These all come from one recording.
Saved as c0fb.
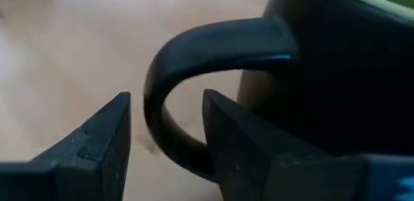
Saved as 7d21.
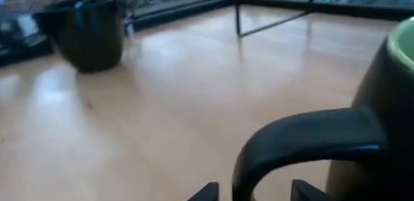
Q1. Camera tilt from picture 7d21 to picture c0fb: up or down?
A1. down

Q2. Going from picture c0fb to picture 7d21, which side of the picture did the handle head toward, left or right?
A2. right

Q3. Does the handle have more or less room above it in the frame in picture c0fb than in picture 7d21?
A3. less

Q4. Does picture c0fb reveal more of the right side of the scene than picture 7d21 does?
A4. yes

